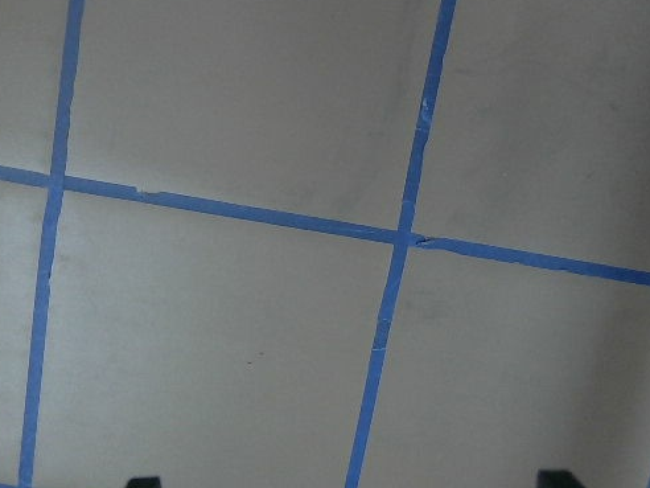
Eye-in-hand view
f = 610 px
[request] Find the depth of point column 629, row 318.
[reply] Close to 47.2 centimeters.
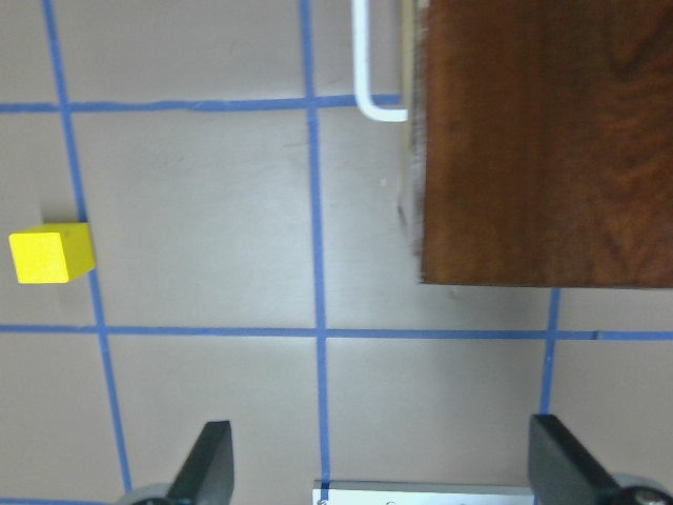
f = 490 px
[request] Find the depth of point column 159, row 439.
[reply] Close to 56.9 centimeters.
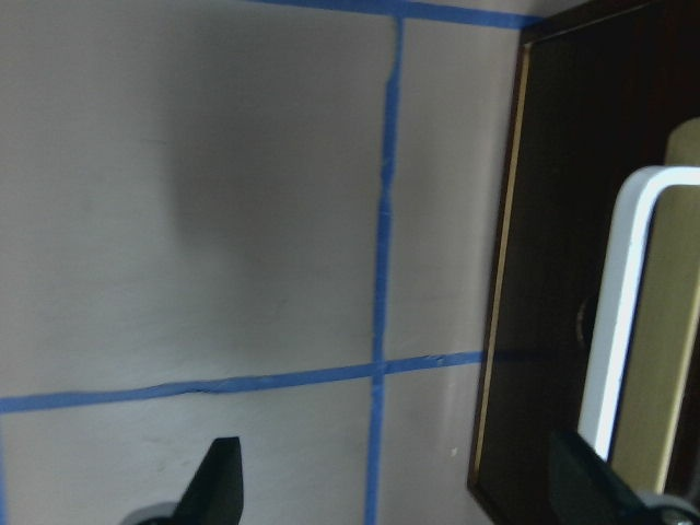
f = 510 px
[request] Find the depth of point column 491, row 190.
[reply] Close to 36.5 centimeters.
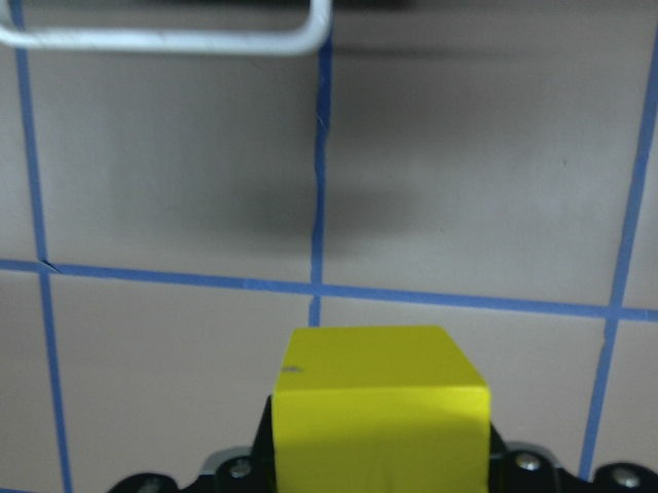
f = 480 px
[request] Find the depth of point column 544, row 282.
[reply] Close to 37.5 centimeters.
